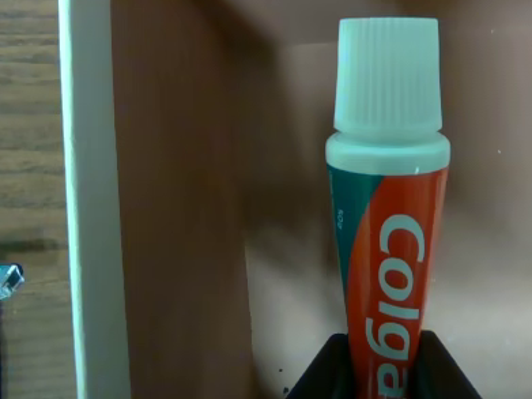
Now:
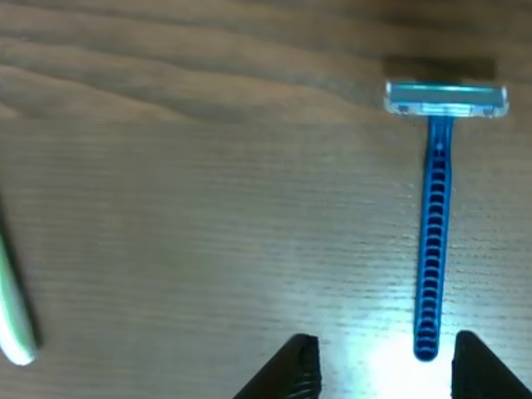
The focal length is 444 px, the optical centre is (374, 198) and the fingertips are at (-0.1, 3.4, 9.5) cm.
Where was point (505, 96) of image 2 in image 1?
[14, 269]
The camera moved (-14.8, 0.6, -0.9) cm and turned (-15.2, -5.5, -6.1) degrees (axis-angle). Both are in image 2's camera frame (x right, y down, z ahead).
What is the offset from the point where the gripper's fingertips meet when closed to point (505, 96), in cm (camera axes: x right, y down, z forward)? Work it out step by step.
Same point in image 1: (14, 269)
Lens distortion: small
With the camera's turn undone = (14, 269) rotated by (15.2, 5.5, 6.1) degrees = (79, 116)
Shift in x = 79 - 505 = -426 px
Pixels from centre = 79 - 374 = -295 px
Depth = (focal length · move right - pixels from centre · move ahead) / shift = (444 · (-14.8) - (-295) · (-0.9)) / (-426) = (-6571.2 - 265.5) / (-426) = -6836.7 / (-426) = 16.0 cm
Right of the camera = (x - centre x) · depth / focal length = (505 - 374) · 16.0 / 444 = 4.7 cm
Down from the camera = (y - centre y) · depth / focal length = (96 - 198) · 16.0 / 444 = -3.7 cm
From the fingertips = (right, down, depth) - fingertips = (4.7, -3.7, 16.0) - (-0.1, 3.4, 9.5) = (4.8, -7.1, 6.5) cm
Between the fingers? no
